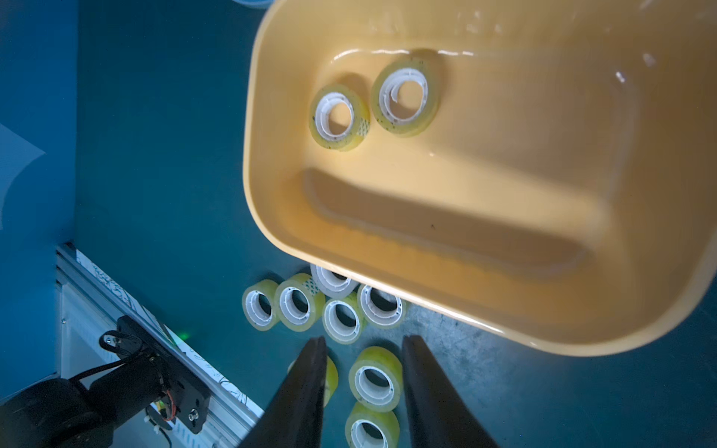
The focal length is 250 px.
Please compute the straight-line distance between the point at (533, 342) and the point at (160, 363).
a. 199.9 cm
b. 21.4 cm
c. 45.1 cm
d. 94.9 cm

c

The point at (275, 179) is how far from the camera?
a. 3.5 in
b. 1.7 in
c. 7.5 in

c

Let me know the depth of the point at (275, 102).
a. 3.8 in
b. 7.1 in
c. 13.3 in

b

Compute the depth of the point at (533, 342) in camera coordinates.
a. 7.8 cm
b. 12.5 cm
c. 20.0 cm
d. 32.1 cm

b

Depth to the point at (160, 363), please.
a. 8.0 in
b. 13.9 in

b

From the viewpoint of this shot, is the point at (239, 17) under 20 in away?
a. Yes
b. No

a

